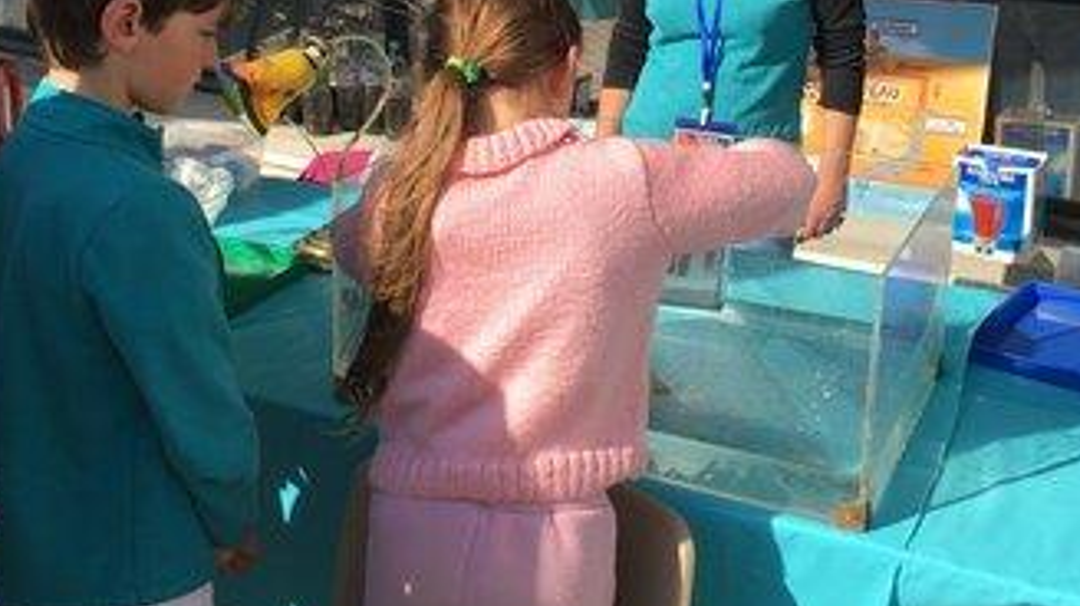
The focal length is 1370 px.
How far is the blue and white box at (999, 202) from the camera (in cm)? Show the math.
Edge pixels: (999, 146), (999, 258)
True span ≈ 27.7 cm
Apparent span = 258 - 146 = 112 px
Distance = focal length × true span / apparent span = 1370 × 27.7 / 112 = 338.8 cm
